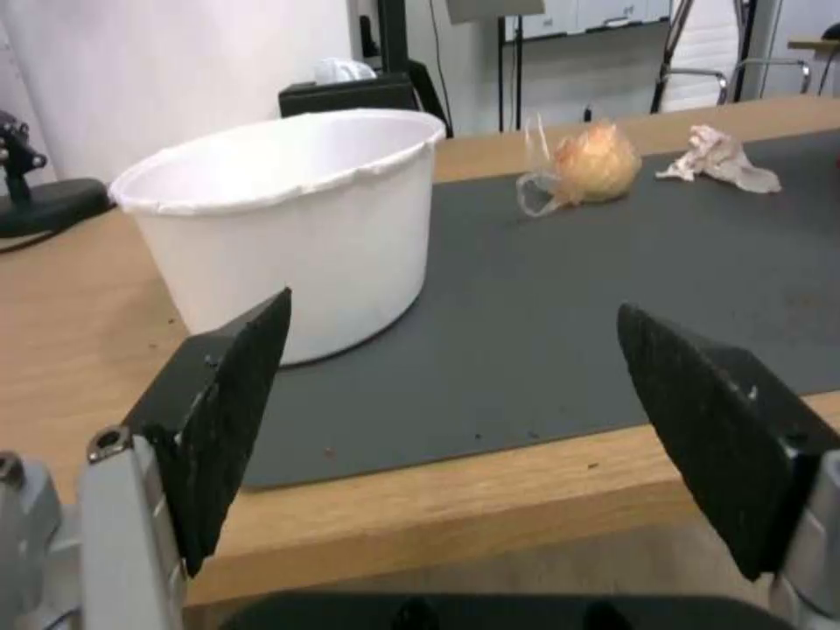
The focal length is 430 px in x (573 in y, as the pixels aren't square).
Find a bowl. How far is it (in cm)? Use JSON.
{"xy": [289, 228], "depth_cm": 22.6}
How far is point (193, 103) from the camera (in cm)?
73.1
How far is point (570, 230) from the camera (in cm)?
40.6
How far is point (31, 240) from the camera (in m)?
0.510
